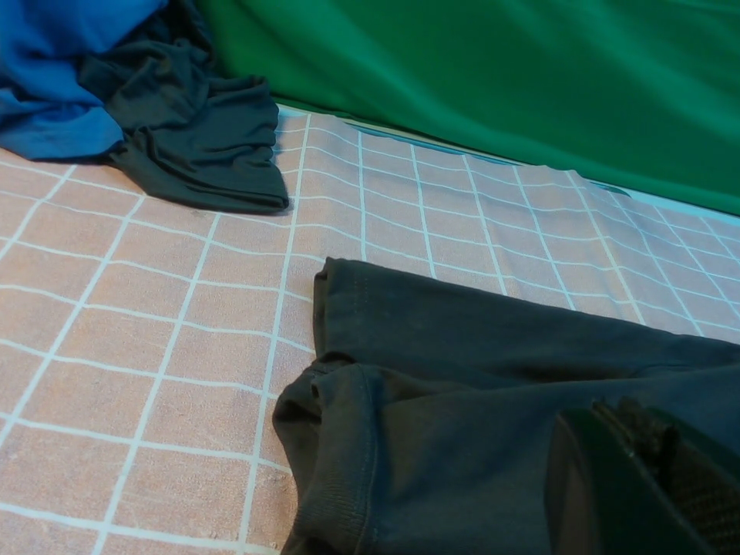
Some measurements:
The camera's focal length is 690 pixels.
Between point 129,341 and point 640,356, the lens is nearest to point 129,341.
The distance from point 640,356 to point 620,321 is 0.031 metres.
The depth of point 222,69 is 0.643 metres.
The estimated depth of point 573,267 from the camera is 0.517 metres.
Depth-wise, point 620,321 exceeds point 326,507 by 0.201 metres.
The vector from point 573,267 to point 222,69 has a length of 0.362 metres.
